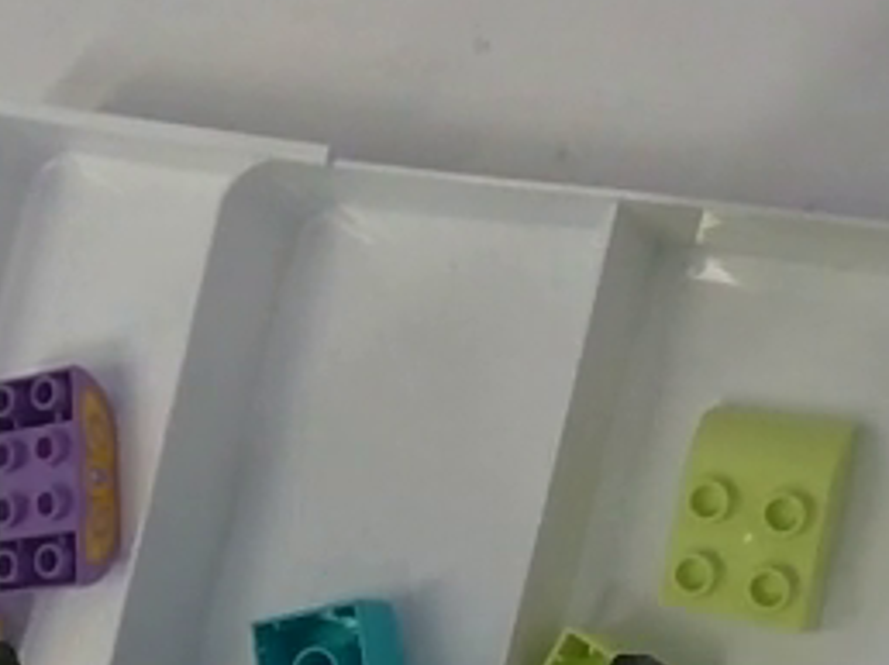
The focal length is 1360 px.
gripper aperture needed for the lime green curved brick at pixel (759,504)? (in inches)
1.3
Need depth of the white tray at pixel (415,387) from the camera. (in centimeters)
34.9
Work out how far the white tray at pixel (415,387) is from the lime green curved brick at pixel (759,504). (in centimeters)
10.0
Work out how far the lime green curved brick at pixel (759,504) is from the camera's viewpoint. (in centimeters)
28.5
